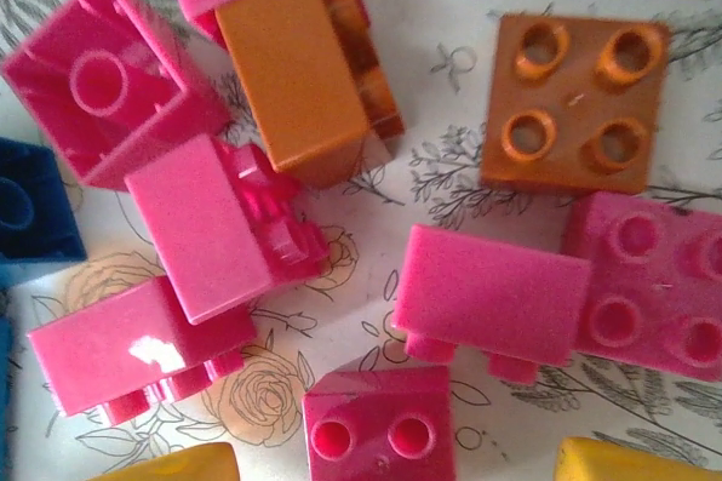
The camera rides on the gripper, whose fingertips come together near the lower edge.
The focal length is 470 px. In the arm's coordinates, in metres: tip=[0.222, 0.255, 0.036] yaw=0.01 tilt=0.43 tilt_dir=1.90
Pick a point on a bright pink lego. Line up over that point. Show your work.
Bright pink lego: at (380, 451)
Going straight down, the gripper lands at: (398, 460)
Error right in the image ≈ -0.004 m
Error up in the image ≈ 0.001 m
Image right, in the arm's axes = (cos(yaw), sin(yaw)) = (cos(0.01), sin(0.01)) = (1.000, 0.010)
Image up, in the arm's axes = (-sin(yaw), cos(yaw)) = (-0.010, 1.000)
Move = error right × image right + error up × image up = -0.004 × (1.000, 0.010) + 0.001 × (-0.010, 1.000) = (-0.004, 0.001) m
Goal = tip + move = (0.222, 0.255) + (-0.004, 0.001) = (0.218, 0.256) m
Distance to move = √((-0.004)² + 0.001²) = 0.004 m
Already lined up (within 0.02 m)? 0.004 < 0.02, so yes
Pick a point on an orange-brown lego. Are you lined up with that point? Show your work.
Orange-brown lego: at (577, 81)
Going straight down, the gripper lands at: (398, 460)
Error right in the image ≈ 0.035 m
Error up in the image ≈ 0.073 m
Image right, in the arm's axes = (cos(yaw), sin(yaw)) = (cos(0.01), sin(0.01)) = (1.000, 0.010)
Image up, in the arm's axes = (-sin(yaw), cos(yaw)) = (-0.010, 1.000)
Move = error right × image right + error up × image up = 0.035 × (1.000, 0.010) + 0.073 × (-0.010, 1.000) = (0.034, 0.073) m
Goal = tip + move = (0.222, 0.255) + (0.034, 0.073) = (0.256, 0.328) m
Distance to move = √(0.034² + 0.073²) = 0.081 m
Lined up (within 0.02 m)? 0.081 ≥ 0.02, so no
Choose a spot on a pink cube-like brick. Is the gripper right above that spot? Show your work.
Pink cube-like brick: at (671, 267)
Going straight down, the gripper lands at: (398, 460)
Error right in the image ≈ 0.052 m
Error up in the image ≈ 0.037 m
Image right, in the arm's axes = (cos(yaw), sin(yaw)) = (cos(0.01), sin(0.01)) = (1.000, 0.010)
Image up, in the arm's axes = (-sin(yaw), cos(yaw)) = (-0.010, 1.000)
Move = error right × image right + error up × image up = 0.052 × (1.000, 0.010) + 0.037 × (-0.010, 1.000) = (0.052, 0.038) m
Goal = tip + move = (0.222, 0.255) + (0.052, 0.038) = (0.274, 0.293) m
Distance to move = √(0.052² + 0.038²) = 0.064 m
Lined up (within 0.02 m)? 0.064 ≥ 0.02, so no
